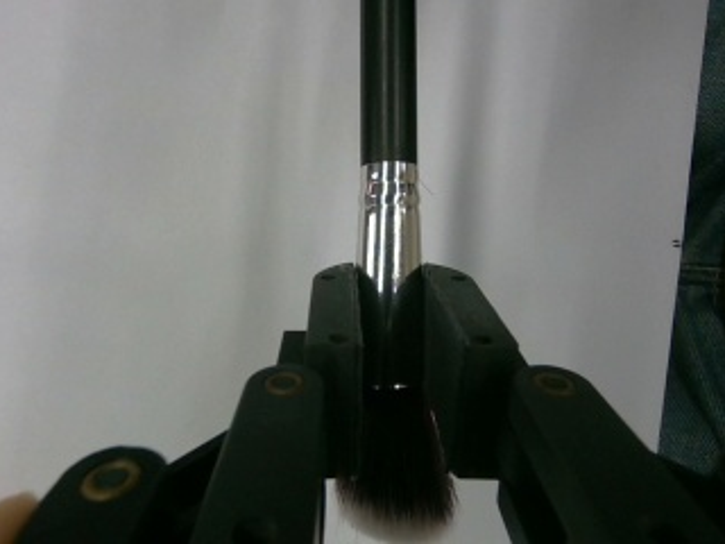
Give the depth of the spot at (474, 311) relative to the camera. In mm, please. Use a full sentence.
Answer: The spot at (474, 311) appears at a camera distance of 80 mm.
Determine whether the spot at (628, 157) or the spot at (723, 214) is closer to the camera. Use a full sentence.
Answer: Measured from the camera, the closer of the spot at (628, 157) and the spot at (723, 214) is the spot at (628, 157).
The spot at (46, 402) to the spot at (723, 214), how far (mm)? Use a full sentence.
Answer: The Euclidean distance from the spot at (46, 402) to the spot at (723, 214) measures 314 mm.
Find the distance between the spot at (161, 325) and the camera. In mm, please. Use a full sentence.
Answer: The spot at (161, 325) sits 194 mm from the camera.
